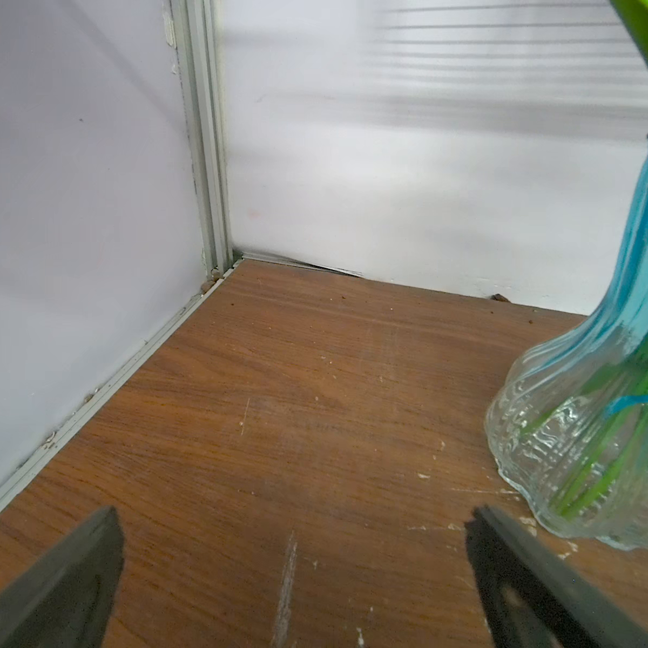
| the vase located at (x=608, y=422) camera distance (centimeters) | 18.0 |
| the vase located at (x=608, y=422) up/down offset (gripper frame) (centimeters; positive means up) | -3.6 |
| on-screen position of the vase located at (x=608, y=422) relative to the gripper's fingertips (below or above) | above |
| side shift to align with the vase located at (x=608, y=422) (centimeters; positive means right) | +15.9 |
